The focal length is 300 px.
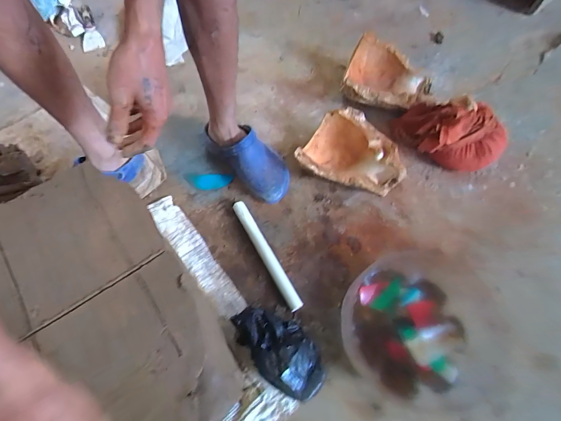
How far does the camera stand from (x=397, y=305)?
56.3 cm

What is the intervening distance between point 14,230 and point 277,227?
0.458 metres

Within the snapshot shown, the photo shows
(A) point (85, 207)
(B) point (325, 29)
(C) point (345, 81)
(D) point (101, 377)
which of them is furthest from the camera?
(B) point (325, 29)

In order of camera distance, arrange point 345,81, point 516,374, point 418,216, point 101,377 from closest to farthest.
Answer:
point 101,377
point 516,374
point 418,216
point 345,81

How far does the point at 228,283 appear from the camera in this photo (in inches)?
24.02

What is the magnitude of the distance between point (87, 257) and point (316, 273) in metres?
0.413

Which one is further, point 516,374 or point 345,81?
point 345,81

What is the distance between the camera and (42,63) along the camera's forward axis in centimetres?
45.9

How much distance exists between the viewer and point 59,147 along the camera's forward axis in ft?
2.453

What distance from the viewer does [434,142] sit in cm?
71.2

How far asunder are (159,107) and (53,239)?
23.1 cm

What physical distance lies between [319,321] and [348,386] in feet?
0.393

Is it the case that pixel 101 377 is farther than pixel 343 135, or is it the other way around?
pixel 343 135

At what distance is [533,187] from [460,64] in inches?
16.44

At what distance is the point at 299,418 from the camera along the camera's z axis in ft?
1.644

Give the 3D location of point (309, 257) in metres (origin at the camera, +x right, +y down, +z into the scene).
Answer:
(0.061, 0.103, 0.642)

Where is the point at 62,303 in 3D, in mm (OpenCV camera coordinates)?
(-264, 113, 344)

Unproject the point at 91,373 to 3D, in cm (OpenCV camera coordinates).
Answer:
(-20.8, 18.0, 31.1)

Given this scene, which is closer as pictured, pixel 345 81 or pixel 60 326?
pixel 60 326

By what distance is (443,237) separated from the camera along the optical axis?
2.140 feet

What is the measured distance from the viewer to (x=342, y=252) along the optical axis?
0.656 meters

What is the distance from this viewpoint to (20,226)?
392 mm

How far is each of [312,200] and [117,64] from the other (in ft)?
1.566
